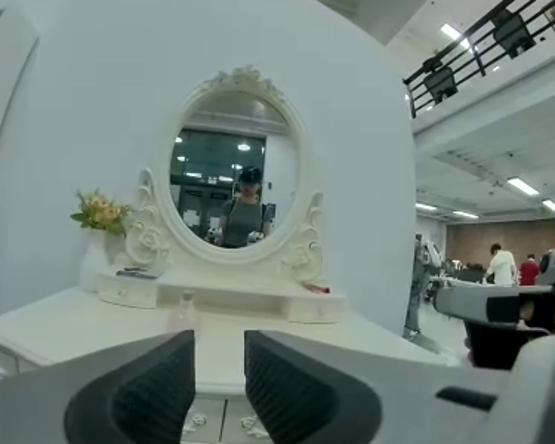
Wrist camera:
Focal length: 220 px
Operator: Tell me if the surface at x=200, y=139 is beyond 2 m from the camera.
Robot: No
Operator: Locate a small container with one point.
Robot: x=184, y=310
Operator: Figure out whether the surface at x=203, y=83 or the surface at x=345, y=274 is nearer the camera.
Robot: The closer one is the surface at x=203, y=83.
